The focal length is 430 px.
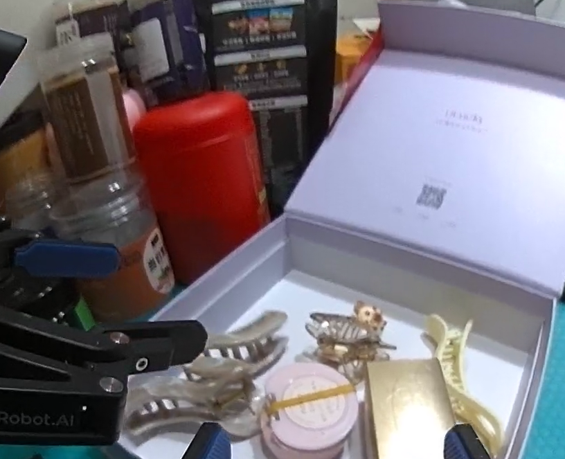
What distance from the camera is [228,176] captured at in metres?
0.329

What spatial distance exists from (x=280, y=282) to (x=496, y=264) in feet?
0.584

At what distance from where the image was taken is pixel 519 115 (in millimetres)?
313

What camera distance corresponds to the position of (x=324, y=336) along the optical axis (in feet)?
0.872

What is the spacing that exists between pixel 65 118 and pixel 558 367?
39.4cm

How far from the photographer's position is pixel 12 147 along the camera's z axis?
326 millimetres

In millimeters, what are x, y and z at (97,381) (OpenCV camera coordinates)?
(-50, 38, 101)

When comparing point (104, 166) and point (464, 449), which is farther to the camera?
point (104, 166)

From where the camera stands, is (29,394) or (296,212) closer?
(29,394)

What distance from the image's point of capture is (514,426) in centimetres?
19.3

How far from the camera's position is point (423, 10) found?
363 mm

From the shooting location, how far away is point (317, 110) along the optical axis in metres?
0.404

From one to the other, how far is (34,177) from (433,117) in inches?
13.86

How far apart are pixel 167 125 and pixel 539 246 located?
0.280 metres

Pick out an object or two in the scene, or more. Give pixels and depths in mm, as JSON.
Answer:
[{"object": "wavy clip", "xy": [207, 377], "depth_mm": 238}]

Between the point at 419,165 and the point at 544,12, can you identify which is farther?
the point at 544,12

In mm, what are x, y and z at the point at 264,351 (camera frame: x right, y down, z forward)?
(-13, 81, 279)

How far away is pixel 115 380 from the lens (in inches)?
4.08
